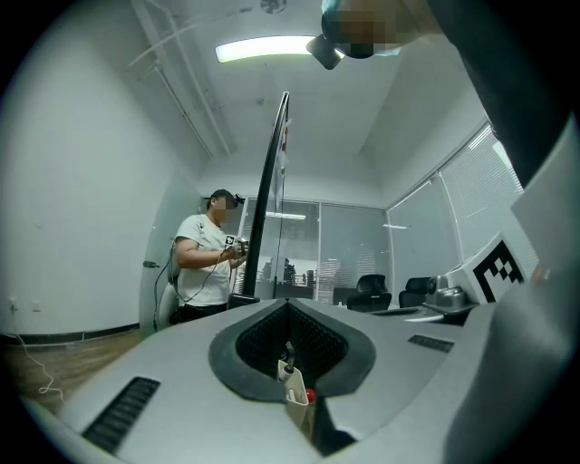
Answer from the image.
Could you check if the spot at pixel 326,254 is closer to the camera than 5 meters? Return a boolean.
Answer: true
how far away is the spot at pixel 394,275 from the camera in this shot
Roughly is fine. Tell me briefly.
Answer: Estimated at 1.9 meters.
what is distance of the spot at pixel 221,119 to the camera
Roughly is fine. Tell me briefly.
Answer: 2.0 meters from the camera.
